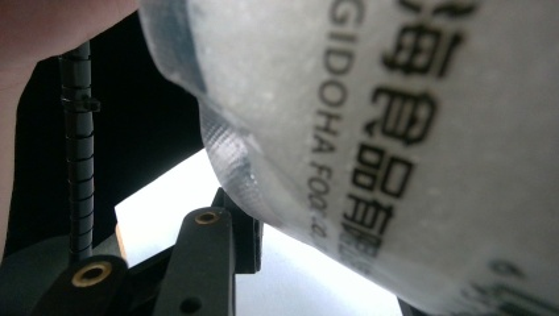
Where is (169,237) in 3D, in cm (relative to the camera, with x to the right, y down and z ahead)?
(-12.0, 8.8, 31.4)

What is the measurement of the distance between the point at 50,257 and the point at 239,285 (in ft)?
0.519

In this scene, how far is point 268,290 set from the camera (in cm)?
23.6

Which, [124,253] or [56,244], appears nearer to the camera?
[56,244]

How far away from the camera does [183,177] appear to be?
38.1 cm

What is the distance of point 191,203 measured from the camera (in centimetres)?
34.1

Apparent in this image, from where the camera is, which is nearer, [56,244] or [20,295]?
[20,295]

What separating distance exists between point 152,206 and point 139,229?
3.3cm

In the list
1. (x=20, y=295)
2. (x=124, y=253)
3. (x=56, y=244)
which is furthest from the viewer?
(x=124, y=253)

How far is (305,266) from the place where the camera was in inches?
9.43

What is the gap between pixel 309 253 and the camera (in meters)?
0.247

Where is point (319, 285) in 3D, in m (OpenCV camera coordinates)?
(0.032, 0.101, 0.225)

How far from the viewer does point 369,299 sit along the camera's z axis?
0.206 metres

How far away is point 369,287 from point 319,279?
1.52 inches

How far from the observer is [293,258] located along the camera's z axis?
0.248 m

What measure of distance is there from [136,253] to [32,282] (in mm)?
102

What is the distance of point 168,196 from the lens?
14.28 inches

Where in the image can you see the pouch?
(369, 132)
